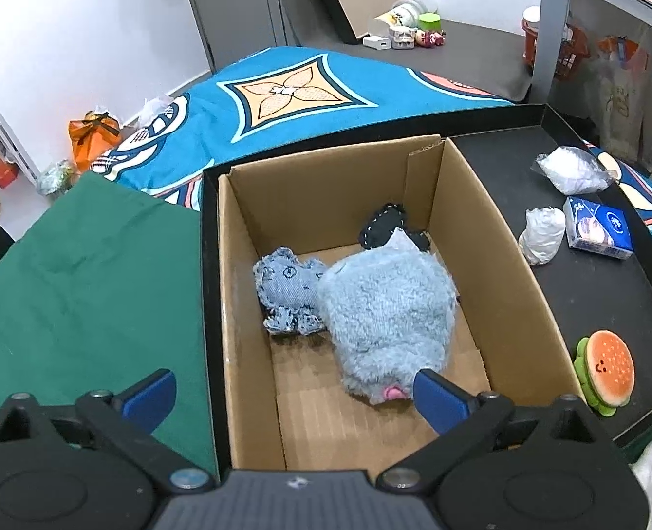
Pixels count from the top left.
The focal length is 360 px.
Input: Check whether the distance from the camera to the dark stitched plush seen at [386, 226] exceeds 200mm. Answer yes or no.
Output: Yes
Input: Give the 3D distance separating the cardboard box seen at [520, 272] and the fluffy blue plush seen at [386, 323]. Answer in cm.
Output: About 7.6cm
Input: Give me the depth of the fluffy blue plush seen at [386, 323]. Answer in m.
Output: About 0.178m
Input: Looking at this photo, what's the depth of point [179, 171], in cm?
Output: About 39.9cm
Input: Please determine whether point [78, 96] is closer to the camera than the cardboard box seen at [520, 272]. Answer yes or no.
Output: No
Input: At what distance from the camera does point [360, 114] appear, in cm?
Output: About 42.5cm
